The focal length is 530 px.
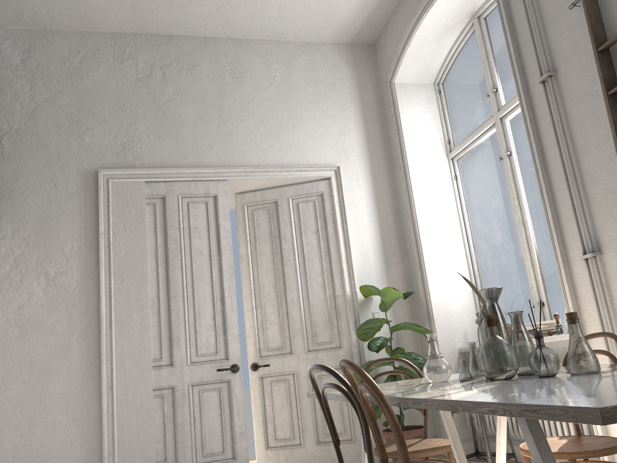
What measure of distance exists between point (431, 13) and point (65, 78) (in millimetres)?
3535

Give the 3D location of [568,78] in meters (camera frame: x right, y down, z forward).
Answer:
(1.57, -0.95, 3.23)

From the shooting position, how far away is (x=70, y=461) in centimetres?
436

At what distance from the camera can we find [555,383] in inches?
61.4

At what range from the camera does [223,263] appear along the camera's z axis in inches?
201

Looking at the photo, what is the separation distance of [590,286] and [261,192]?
3427 millimetres

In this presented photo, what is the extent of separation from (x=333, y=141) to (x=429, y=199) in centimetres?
120

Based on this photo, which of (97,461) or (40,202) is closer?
(97,461)

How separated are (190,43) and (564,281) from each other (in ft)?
14.2

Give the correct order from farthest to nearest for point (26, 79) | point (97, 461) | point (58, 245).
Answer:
point (26, 79), point (58, 245), point (97, 461)

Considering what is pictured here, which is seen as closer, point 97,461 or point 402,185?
point 97,461

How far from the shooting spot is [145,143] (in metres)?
5.22

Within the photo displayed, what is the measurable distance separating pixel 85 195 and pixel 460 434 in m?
4.05

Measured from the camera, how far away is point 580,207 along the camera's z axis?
3.13m

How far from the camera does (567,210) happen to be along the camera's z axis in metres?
3.29

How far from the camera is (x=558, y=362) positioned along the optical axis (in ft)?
6.18

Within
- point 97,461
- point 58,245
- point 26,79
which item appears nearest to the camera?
point 97,461

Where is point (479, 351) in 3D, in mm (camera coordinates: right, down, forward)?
(660, 444, 2065)

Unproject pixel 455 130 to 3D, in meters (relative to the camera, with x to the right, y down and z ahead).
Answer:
(1.51, -1.08, 5.47)

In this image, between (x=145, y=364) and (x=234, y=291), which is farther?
(x=234, y=291)

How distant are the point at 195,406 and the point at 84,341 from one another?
1.11m

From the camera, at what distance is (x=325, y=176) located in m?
5.58

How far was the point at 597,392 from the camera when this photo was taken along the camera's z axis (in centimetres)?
117
